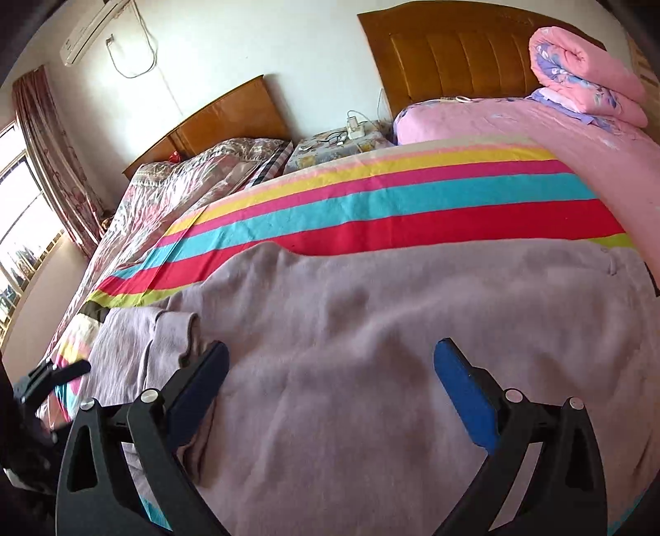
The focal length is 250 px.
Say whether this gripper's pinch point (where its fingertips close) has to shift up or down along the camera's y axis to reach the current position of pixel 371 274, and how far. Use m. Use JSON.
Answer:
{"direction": "up", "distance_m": 0.035}

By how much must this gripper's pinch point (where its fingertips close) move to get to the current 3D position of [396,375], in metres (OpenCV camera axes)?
(0.039, 0.027, 0.015)

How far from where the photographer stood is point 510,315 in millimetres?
142

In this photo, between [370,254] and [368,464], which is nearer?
[368,464]

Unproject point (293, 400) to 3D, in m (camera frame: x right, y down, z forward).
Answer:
(-0.027, 0.090, 0.161)

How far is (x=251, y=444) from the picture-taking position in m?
0.146

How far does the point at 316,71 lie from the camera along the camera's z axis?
1.091 meters

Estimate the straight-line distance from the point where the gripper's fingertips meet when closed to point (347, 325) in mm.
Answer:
62

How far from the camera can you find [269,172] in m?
1.123

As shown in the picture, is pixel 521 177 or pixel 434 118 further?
pixel 434 118

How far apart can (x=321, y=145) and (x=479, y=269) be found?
3.973 ft

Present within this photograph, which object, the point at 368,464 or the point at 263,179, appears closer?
the point at 368,464

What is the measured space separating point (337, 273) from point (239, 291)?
0.104 metres

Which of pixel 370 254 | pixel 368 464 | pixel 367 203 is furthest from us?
pixel 367 203

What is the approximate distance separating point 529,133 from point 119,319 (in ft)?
3.591

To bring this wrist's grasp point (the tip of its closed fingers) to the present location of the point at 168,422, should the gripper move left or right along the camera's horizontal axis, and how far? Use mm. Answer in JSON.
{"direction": "left", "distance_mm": 52}

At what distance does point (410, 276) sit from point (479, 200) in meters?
0.142

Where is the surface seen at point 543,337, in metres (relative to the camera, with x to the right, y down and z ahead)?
(0.140, 0.043, 0.121)

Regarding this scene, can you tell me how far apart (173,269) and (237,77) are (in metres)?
1.414

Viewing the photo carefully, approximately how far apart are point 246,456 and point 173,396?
11.8 cm

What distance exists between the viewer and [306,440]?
0.137m

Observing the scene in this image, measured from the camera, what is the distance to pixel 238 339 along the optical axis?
0.214m

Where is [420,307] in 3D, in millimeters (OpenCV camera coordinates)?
(62, 25, 171)

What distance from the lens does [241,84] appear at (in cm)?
112.1

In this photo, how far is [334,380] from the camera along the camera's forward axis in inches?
6.34

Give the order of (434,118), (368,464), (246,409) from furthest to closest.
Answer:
1. (434,118)
2. (246,409)
3. (368,464)

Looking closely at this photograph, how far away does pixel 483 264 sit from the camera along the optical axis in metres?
0.174
